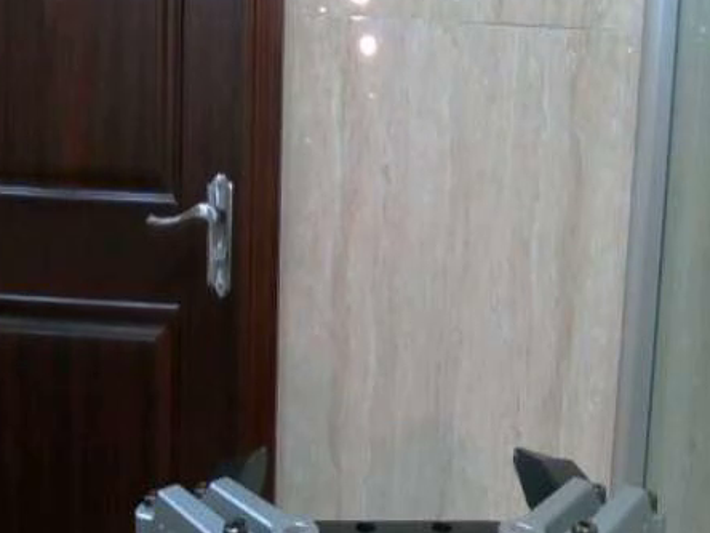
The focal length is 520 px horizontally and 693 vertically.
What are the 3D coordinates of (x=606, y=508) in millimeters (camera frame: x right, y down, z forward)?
(73, 53, 146)

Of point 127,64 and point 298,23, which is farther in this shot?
point 127,64

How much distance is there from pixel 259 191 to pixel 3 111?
0.489 meters

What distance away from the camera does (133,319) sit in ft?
2.925

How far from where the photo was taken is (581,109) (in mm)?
752

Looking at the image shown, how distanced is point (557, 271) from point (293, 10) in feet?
1.589

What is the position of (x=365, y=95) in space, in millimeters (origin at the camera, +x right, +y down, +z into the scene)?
(16, -188, 762)

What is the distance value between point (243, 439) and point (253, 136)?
13.25 inches

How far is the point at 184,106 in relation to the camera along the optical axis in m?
0.873

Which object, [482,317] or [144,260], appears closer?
[482,317]

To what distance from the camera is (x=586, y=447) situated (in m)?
0.770

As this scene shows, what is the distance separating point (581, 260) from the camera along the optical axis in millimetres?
761

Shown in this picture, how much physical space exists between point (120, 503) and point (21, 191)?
43.9cm

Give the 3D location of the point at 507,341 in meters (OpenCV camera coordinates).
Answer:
(0.231, 0.085, 0.769)

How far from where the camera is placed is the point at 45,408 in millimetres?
905

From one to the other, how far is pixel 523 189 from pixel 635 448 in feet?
1.065

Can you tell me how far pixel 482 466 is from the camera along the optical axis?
2.550 feet

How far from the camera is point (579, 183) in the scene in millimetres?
756

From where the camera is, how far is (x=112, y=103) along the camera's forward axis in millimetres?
879

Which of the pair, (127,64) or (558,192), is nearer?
(558,192)

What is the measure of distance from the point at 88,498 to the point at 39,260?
0.325m
